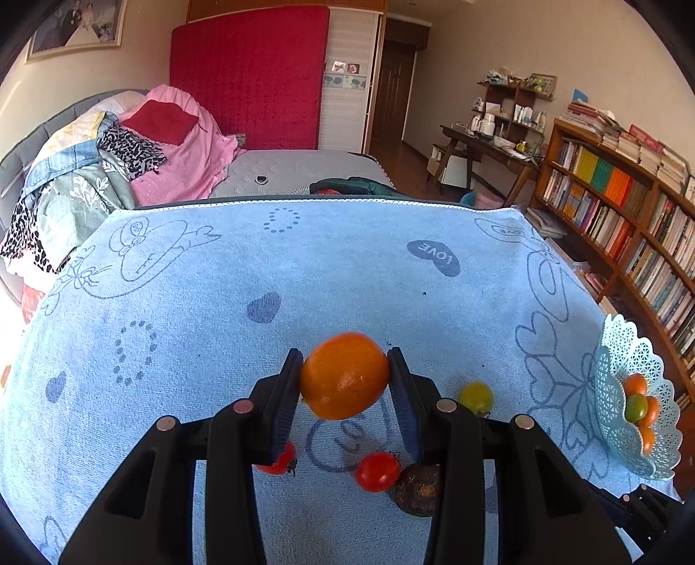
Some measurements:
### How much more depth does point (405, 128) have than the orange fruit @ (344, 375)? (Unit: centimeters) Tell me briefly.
Depth difference is 445.0 cm.

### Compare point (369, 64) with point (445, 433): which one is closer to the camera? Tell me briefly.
Point (445, 433) is the nearer one.

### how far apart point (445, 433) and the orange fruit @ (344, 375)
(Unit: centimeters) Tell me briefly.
4.5 cm

